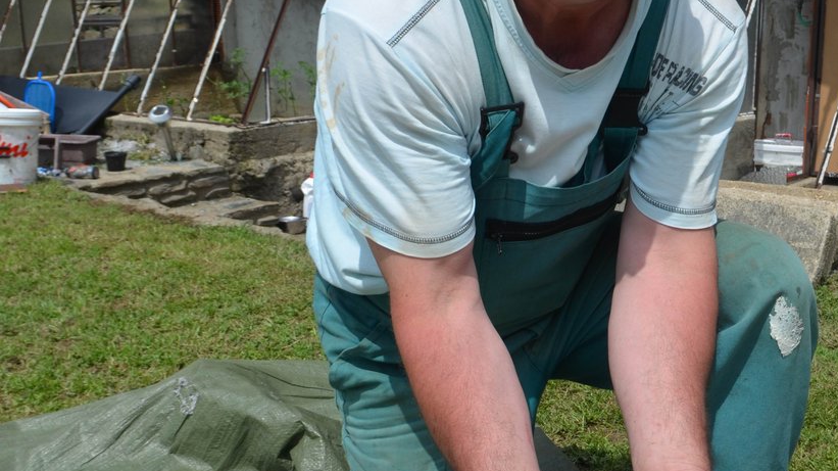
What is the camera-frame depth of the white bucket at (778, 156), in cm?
852.7
